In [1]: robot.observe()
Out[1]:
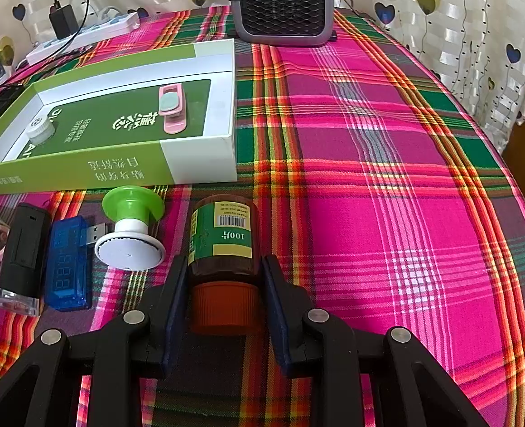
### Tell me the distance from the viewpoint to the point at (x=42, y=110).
Roughly 230 millimetres

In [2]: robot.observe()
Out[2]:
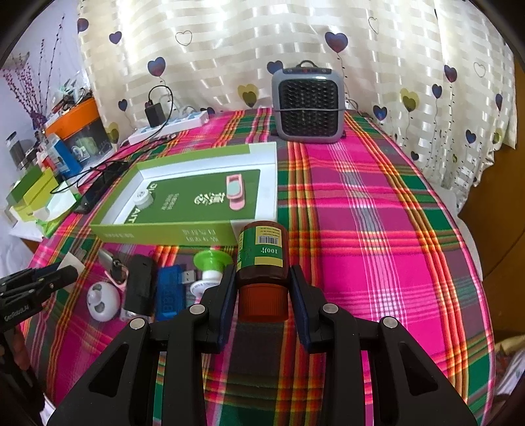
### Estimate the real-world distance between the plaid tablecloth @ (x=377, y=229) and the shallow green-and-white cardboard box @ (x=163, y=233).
Roughly 216 millimetres

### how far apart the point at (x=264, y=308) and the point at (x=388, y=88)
Roughly 620 millimetres

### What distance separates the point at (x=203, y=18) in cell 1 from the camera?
Roughly 386 millimetres

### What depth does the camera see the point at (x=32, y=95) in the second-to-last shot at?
Roughly 213 millimetres

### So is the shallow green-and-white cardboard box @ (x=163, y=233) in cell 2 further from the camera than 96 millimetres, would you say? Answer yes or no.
Yes

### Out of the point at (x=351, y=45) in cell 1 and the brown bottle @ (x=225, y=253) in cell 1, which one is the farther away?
The point at (x=351, y=45) in cell 1

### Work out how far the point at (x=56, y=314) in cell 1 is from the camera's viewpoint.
Roughly 111 millimetres

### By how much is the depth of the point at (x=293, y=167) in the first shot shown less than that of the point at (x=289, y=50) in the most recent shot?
212 millimetres

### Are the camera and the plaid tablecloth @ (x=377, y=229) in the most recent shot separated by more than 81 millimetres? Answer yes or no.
Yes

